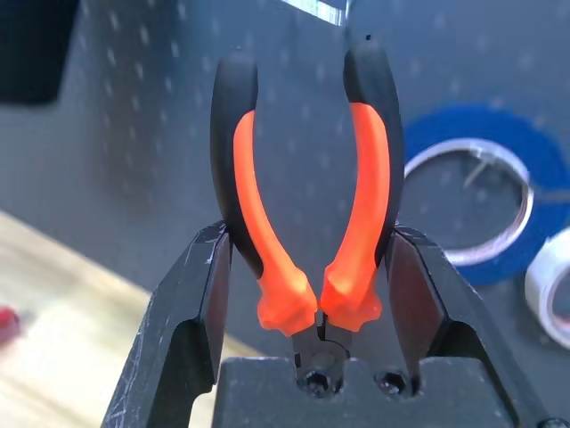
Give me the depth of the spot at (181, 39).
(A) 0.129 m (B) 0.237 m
(B)
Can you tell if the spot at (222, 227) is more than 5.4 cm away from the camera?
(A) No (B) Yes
(B)
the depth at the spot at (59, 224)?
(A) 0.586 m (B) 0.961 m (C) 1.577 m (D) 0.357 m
(D)
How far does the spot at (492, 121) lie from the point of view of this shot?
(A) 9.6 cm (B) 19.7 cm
(B)
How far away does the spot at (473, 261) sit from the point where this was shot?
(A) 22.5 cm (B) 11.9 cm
(A)
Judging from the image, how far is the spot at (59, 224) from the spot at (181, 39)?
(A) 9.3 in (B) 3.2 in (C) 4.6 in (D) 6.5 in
(A)
